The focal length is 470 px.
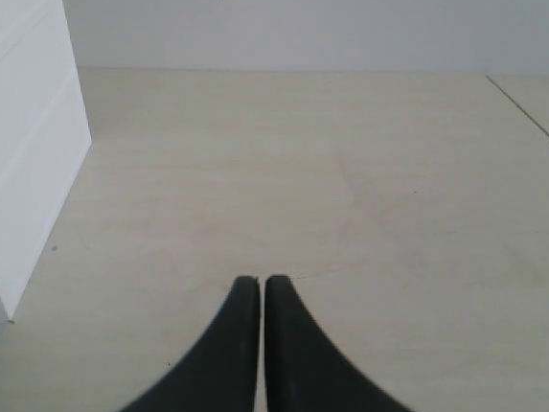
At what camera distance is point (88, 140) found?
1.600ft

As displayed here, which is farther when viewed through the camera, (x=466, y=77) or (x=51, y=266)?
(x=466, y=77)

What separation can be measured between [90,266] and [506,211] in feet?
1.156

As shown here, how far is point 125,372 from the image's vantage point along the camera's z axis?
28.8 centimetres

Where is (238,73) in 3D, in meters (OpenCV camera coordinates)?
(-0.051, -0.185, 0.648)

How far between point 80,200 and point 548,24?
2.054ft

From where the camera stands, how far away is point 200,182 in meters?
0.442

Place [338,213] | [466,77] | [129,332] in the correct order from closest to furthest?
[129,332]
[338,213]
[466,77]

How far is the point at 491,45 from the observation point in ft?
2.122

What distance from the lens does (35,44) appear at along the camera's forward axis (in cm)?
36.1

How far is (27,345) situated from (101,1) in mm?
449

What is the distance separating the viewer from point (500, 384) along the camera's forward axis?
0.293m

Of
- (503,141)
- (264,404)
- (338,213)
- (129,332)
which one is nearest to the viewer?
(264,404)

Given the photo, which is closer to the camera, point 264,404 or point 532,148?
point 264,404

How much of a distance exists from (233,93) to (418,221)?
301mm

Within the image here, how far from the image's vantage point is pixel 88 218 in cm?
39.5

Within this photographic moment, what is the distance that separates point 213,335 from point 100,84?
1.907 feet

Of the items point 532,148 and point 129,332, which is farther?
point 532,148

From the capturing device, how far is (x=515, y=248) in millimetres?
389

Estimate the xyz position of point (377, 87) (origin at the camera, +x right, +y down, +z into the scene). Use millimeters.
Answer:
(138, -158, 627)

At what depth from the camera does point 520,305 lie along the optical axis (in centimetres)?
34.2

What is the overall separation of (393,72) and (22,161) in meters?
0.506

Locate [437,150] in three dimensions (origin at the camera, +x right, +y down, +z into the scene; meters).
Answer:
(0.173, -0.059, 0.504)
